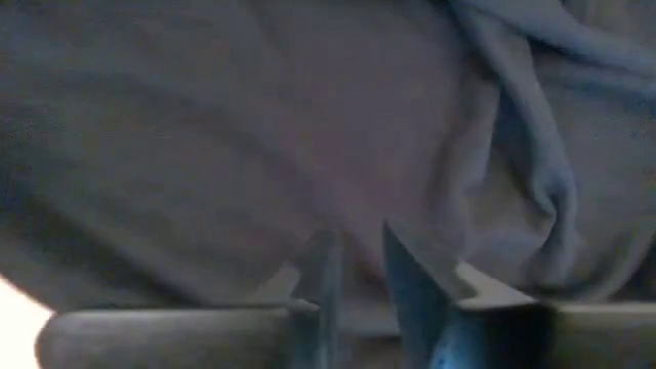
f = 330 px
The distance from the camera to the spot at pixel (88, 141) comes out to 5.5 inches.
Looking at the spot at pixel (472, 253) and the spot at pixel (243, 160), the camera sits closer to the spot at pixel (243, 160).
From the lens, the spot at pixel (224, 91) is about 5.8 inches away.
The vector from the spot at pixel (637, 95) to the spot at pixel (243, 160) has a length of 9.3 inches.
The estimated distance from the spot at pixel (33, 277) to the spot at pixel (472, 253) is 8.3 inches.
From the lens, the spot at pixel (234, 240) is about 6.1 inches away.
